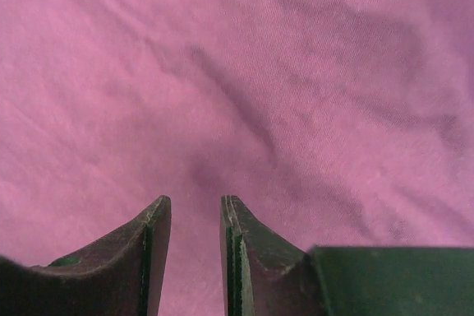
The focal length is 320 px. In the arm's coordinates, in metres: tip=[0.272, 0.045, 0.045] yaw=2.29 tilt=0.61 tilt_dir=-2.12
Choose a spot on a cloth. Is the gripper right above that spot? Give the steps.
Cloth: pixel (303, 90)
Spot straight below the gripper: (206, 178)
Offset right in the image ≈ 0.047 m
Offset up in the image ≈ 0.049 m
Image right, in the arm's axes = (cos(yaw), sin(yaw)) = (cos(2.29), sin(2.29)) = (-0.659, 0.752)
Image up, in the arm's axes = (-sin(yaw), cos(yaw)) = (-0.752, -0.659)
Move = offset right * image right + offset up * image up = 0.047 * (-0.659, 0.752) + 0.049 * (-0.752, -0.659) = (-0.068, 0.003) m
Target = tip + move = (0.272, 0.045) + (-0.068, 0.003) = (0.204, 0.048) m
Length of the move = sqrt((-0.068)^2 + 0.003^2) = 0.068 m
Lined up (within 0.02 m)? 0.068 >= 0.02, so no
